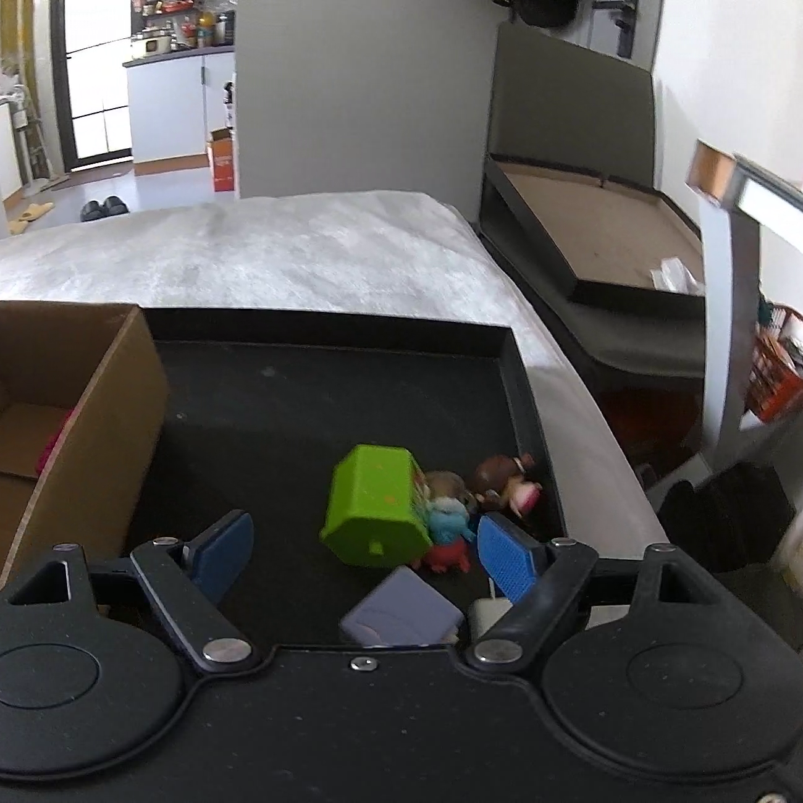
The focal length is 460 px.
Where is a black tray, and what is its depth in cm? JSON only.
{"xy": [274, 394], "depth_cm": 29.9}
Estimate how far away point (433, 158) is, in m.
1.342
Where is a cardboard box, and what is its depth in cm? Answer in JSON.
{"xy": [219, 165], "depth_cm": 170.9}
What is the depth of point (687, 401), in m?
0.513
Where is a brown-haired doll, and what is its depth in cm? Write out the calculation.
Position in the image: (500, 483)
Edges: (505, 455), (505, 507)
Size in pixels = 507 - 455 = 52 px
Physical size ~ 2.8 cm
Depth = focal length * physical size / size in pixels = 460 * 2.8 / 52 = 24.8 cm
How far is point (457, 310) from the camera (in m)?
0.395
